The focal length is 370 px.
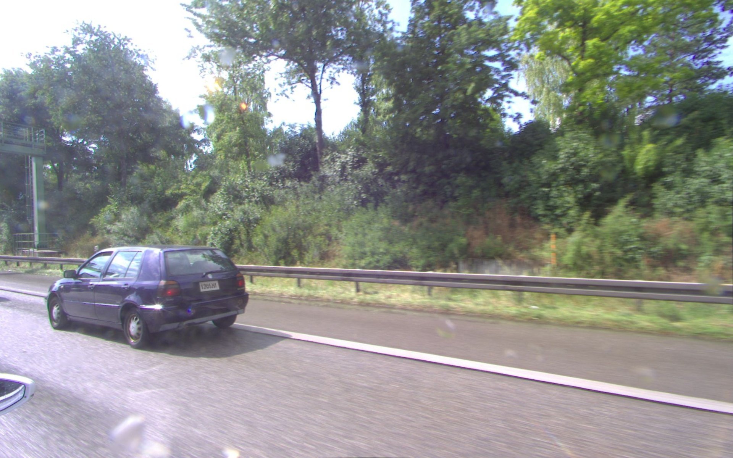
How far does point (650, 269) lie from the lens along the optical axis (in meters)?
8.87

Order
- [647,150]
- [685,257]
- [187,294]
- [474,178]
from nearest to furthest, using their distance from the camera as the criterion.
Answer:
[187,294]
[685,257]
[647,150]
[474,178]

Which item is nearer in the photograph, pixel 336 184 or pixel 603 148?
pixel 603 148

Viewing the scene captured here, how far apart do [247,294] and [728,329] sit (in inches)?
291

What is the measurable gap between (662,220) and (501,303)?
5.44m

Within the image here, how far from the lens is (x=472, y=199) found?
43.4 ft

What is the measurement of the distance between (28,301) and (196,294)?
7.67 m

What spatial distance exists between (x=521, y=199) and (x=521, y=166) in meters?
1.12

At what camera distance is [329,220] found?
15.8m

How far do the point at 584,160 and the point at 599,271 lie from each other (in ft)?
11.4

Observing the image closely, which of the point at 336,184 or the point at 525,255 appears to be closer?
the point at 525,255

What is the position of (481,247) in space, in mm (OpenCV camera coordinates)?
(3490, 324, 11446)

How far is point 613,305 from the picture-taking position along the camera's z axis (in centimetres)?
696

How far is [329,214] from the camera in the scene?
16.0 meters

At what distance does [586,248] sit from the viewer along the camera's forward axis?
913cm

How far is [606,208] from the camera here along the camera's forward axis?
10802 millimetres

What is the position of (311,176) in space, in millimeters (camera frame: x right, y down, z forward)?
(-2913, -2970, 19651)

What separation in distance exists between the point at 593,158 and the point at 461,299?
6047mm

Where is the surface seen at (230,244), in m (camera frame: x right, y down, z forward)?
(-6.19, 0.37, 16.92)

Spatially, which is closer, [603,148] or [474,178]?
[603,148]

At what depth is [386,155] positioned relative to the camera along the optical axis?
15.1 metres

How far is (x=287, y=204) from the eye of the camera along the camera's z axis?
18.3 metres

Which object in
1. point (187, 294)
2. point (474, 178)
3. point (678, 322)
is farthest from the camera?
point (474, 178)
